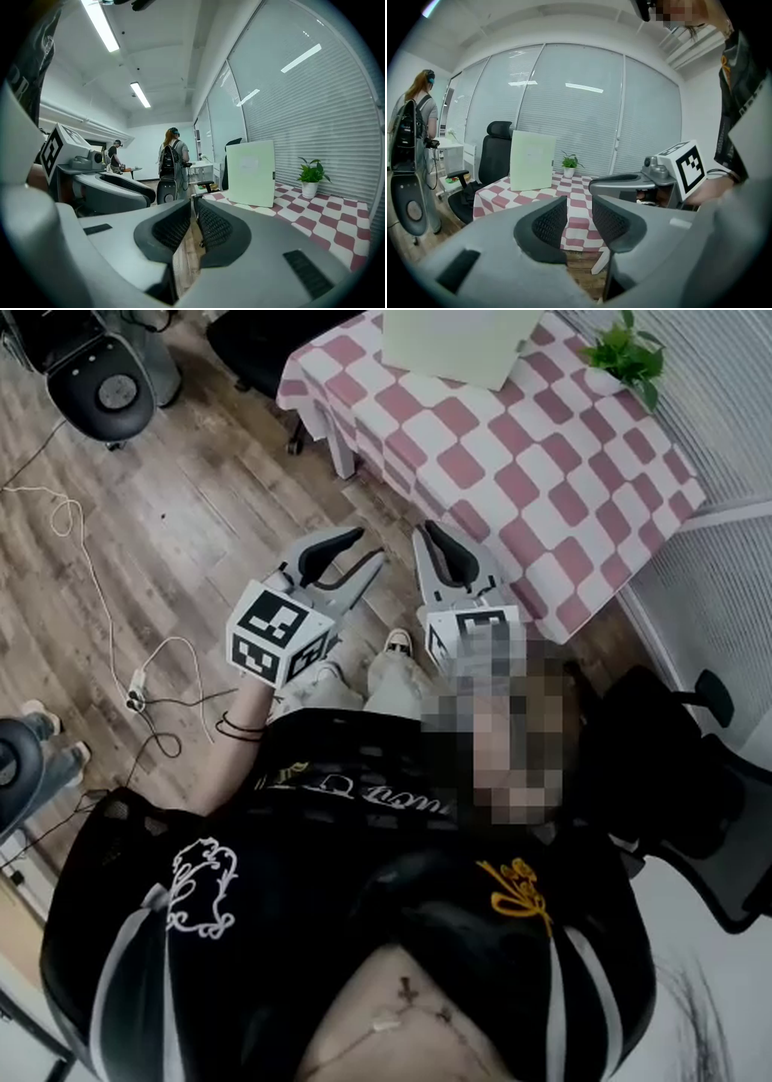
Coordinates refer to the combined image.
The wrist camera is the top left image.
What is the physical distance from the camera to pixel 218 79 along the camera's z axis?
4.488 ft

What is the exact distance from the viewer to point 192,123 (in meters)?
4.112

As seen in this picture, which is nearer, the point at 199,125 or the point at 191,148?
the point at 199,125

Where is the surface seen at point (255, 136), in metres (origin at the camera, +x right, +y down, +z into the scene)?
(0.642, -0.181, 0.833)

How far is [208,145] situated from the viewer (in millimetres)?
2347

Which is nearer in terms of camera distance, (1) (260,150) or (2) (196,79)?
(1) (260,150)

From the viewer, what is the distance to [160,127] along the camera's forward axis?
12.809 ft

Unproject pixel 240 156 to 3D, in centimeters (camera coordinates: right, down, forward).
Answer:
(23.5, 1.5, 42.9)

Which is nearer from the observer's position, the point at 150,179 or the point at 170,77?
the point at 170,77

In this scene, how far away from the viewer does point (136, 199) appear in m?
0.082

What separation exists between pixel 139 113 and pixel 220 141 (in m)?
4.118

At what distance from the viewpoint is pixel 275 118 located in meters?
0.571

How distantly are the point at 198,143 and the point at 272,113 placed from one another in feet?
11.040

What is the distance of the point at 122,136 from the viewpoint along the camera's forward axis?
9.852 feet

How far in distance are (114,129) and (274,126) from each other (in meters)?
3.720

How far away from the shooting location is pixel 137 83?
170.9 cm

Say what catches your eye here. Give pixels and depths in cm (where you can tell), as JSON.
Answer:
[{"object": "backpack", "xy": [170, 163]}, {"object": "board", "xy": [252, 172], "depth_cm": 38.8}]

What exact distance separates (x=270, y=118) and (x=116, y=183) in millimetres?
1006
